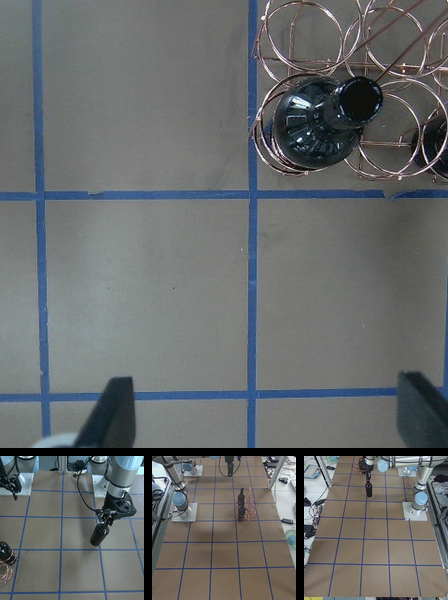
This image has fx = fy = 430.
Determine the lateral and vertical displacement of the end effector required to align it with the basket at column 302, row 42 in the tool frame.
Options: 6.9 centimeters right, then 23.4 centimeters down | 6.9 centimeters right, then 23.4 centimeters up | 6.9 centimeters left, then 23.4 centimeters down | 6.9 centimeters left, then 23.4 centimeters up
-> 6.9 centimeters right, then 23.4 centimeters up
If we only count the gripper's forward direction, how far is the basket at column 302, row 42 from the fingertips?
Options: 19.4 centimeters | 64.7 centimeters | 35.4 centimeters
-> 35.4 centimeters
